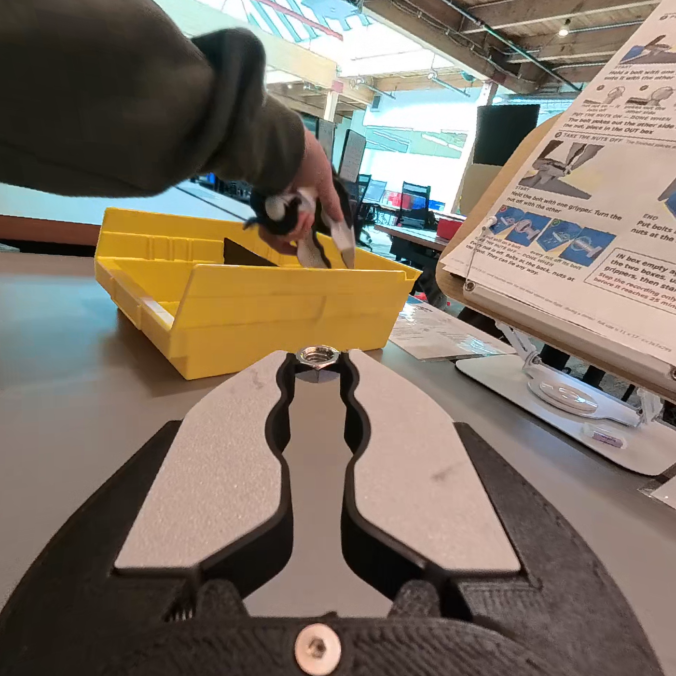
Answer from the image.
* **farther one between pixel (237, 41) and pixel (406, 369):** pixel (406, 369)
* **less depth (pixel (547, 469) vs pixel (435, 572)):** pixel (435, 572)
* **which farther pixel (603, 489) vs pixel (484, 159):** pixel (484, 159)
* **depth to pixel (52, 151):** 25.2 centimetres
